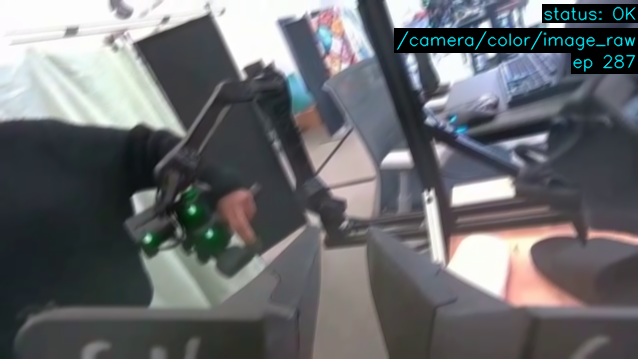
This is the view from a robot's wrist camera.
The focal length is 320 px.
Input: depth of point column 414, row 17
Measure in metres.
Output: approx. 4.173 m
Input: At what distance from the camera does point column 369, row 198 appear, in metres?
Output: approx. 2.755 m
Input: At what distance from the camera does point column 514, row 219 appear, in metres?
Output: approx. 0.581 m
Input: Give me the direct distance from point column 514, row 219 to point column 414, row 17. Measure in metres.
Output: approx. 4.313 m
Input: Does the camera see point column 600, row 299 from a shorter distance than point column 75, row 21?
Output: yes
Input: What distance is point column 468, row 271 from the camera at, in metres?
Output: approx. 0.473 m
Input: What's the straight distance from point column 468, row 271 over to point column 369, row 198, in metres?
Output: approx. 2.293 m
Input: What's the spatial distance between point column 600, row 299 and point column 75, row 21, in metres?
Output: approx. 4.596 m
